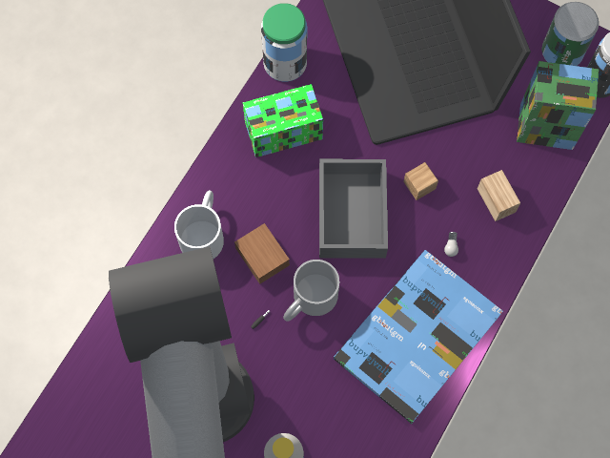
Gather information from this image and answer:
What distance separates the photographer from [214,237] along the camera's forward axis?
6.038 ft

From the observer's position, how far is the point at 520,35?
5.681 feet

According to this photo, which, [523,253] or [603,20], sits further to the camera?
[603,20]

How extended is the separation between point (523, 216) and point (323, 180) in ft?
1.116

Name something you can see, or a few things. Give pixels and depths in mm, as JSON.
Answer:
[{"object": "mug", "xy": [314, 289], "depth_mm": 1812}, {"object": "bulb", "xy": [452, 244], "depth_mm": 1819}]

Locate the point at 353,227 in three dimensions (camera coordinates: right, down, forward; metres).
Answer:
(0.080, -0.002, 1.848)

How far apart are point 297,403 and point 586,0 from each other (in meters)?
1.770

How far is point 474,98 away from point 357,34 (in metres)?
0.232

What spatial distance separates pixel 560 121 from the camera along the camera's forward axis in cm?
180.2

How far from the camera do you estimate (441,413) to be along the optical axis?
175.1 centimetres

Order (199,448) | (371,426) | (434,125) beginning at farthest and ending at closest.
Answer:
(434,125) > (371,426) > (199,448)

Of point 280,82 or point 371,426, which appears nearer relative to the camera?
point 371,426

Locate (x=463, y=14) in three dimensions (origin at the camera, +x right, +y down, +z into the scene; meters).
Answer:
(0.274, -0.370, 1.933)

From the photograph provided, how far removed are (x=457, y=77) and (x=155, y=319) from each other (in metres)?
0.892

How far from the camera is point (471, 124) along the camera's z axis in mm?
1912

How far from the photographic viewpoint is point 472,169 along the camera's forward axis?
6.184 ft

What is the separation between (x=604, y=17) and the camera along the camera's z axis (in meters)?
3.047

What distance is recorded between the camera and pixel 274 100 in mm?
1836
